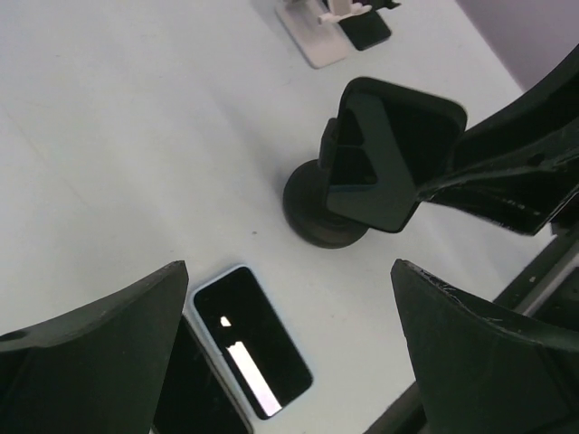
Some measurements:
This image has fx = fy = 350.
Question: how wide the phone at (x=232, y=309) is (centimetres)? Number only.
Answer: 6.9

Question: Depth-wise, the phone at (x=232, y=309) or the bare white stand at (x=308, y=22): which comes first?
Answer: phone

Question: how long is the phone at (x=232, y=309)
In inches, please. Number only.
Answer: 5.8

